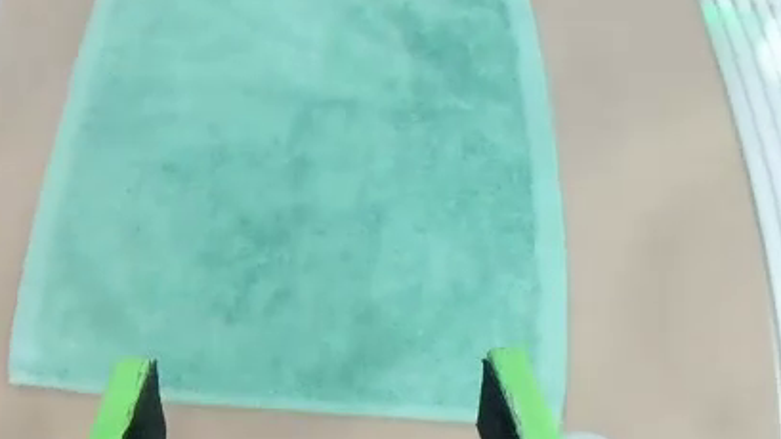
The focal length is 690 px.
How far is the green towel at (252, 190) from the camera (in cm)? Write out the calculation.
True size ≈ 34.7 cm
Endpoints: (45, 185), (559, 199)
Size in pixels = √((559 - 45)² + (199 - 185)²) = 514 px
Distance from the camera = focal length · true size / size in pixels = 690 · 34.7 / 514 = 46.6 cm
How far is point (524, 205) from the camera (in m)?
0.441
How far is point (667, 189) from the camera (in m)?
0.445
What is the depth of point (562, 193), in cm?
44.5
